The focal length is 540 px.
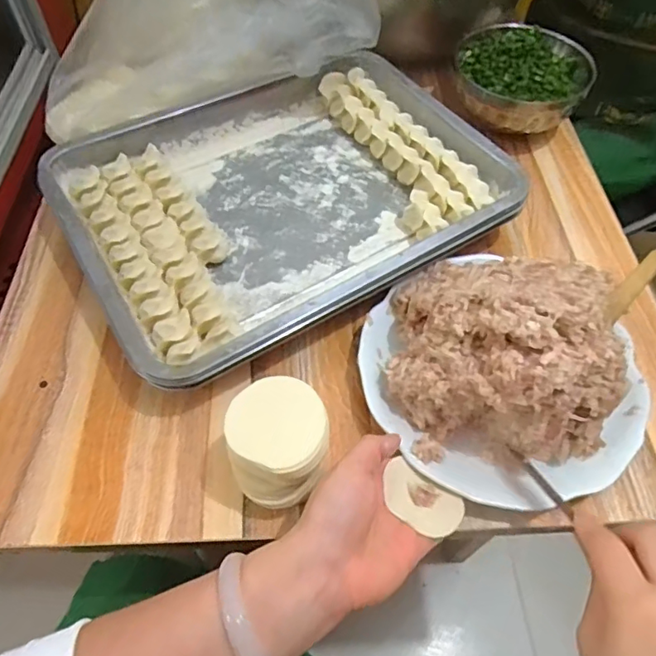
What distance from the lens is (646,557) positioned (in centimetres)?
29.1

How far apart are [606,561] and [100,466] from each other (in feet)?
1.13

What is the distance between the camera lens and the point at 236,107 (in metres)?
0.59

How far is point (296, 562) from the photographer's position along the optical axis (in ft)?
0.95

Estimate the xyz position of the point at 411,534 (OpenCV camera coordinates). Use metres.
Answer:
(0.053, 0.132, 0.343)

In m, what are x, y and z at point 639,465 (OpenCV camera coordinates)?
(0.240, 0.106, 0.414)

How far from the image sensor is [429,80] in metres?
0.68

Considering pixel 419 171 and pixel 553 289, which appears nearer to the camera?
pixel 553 289

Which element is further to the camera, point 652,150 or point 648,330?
point 652,150

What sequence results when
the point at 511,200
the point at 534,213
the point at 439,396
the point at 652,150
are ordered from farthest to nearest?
the point at 652,150
the point at 534,213
the point at 511,200
the point at 439,396

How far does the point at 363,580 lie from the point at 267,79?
1.666 ft

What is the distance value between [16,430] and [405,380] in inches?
12.14

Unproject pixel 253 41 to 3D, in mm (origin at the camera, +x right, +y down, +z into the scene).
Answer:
(-76, -290, 543)

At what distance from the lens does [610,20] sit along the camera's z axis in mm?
792

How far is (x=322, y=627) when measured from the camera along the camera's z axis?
0.29m

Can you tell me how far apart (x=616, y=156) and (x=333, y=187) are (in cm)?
58.3

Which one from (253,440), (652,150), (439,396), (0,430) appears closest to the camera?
(253,440)

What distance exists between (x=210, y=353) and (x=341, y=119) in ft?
1.06

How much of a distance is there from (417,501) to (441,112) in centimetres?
39.9

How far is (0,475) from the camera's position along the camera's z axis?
40.5cm

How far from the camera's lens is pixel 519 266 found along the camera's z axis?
39.0 cm

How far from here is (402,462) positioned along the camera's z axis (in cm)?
38.9
